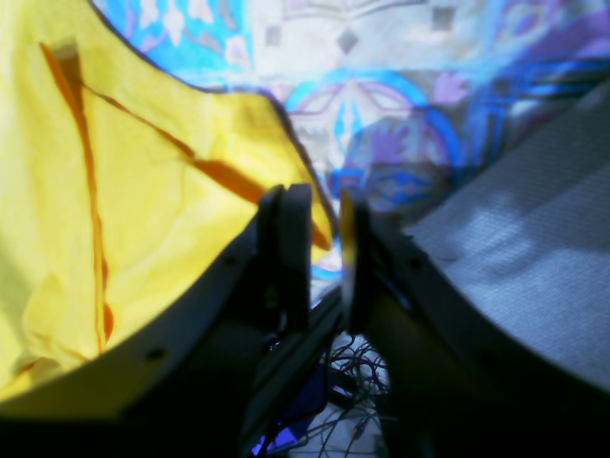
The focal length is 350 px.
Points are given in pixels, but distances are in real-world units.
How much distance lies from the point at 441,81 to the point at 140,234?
0.542ft

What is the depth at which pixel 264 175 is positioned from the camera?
15.8 cm

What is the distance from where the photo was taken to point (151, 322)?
0.067 m

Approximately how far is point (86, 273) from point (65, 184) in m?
0.059

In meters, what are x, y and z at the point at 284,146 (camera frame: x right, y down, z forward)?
(-0.009, -0.036, 0.155)

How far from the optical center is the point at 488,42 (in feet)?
0.366

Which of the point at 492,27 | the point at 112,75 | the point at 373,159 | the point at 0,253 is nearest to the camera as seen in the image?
the point at 492,27

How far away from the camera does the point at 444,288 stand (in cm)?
7.2

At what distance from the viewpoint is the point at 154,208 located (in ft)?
0.607

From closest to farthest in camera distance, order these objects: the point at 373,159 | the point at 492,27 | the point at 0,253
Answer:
the point at 492,27 < the point at 373,159 < the point at 0,253

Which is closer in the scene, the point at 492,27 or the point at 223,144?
the point at 492,27

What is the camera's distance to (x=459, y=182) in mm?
125

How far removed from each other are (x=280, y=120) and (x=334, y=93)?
27mm

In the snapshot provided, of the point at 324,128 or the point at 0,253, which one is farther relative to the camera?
the point at 0,253

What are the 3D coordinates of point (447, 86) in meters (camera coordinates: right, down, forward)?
(0.050, -0.050, 0.120)

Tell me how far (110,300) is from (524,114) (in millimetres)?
231

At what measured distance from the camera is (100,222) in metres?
0.215

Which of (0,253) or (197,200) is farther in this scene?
(0,253)

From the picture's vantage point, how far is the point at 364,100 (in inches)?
5.29

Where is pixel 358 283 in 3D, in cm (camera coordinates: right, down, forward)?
(1.4, 1.4, 8.9)

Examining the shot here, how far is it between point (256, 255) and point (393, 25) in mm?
99

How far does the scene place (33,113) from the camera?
0.230m

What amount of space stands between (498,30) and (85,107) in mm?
216
